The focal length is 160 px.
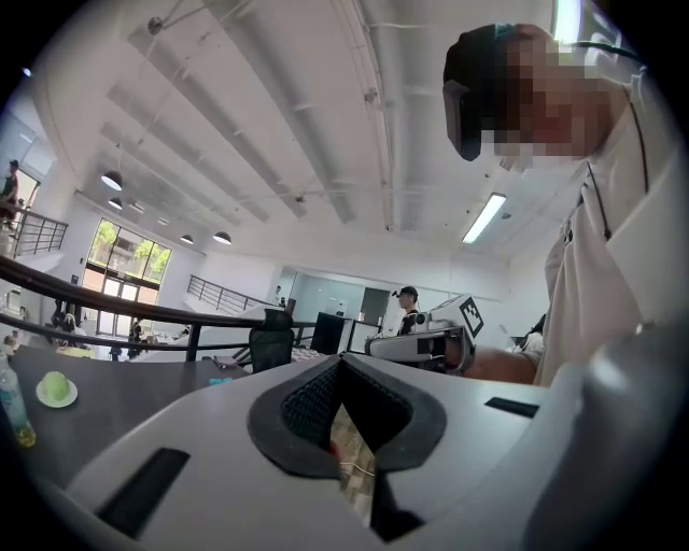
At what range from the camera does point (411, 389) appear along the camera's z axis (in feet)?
0.199

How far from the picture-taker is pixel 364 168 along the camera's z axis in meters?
2.255

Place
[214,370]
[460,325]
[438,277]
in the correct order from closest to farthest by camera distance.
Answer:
[460,325] < [214,370] < [438,277]

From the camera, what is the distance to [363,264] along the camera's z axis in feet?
11.119

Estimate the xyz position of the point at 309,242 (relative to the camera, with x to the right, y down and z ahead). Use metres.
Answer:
(-0.810, -0.752, 3.767)

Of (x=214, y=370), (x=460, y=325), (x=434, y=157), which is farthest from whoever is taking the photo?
(x=434, y=157)

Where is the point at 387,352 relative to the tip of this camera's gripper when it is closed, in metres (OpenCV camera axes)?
(0.046, 0.044, 0.076)

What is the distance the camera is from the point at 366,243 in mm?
3512

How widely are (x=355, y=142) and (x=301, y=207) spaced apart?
1.888 metres

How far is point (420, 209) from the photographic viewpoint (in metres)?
2.691

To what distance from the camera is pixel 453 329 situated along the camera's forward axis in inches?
7.83

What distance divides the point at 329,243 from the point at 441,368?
141.74 inches

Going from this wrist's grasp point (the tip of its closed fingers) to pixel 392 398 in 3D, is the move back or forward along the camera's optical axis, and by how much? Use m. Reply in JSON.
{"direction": "back", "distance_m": 0.051}

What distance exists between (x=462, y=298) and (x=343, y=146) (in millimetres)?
2574

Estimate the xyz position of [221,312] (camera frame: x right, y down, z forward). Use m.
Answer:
(-3.191, 1.004, 3.597)

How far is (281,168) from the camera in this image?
2.481m

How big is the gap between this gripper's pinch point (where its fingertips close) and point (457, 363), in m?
0.189

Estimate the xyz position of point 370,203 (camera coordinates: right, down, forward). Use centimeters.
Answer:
(51.5, -133.4, 290.8)

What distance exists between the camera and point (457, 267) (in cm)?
299.6

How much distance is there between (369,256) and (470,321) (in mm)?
3253

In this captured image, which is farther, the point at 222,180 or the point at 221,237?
the point at 221,237

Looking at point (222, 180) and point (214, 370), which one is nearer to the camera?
point (214, 370)

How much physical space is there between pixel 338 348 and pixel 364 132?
2662mm

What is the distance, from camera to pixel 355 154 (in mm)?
2062

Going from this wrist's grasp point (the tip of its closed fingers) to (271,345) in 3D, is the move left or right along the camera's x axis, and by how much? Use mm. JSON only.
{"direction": "left", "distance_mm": 531}

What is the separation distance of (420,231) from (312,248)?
7.968ft

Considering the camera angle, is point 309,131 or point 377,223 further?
point 377,223
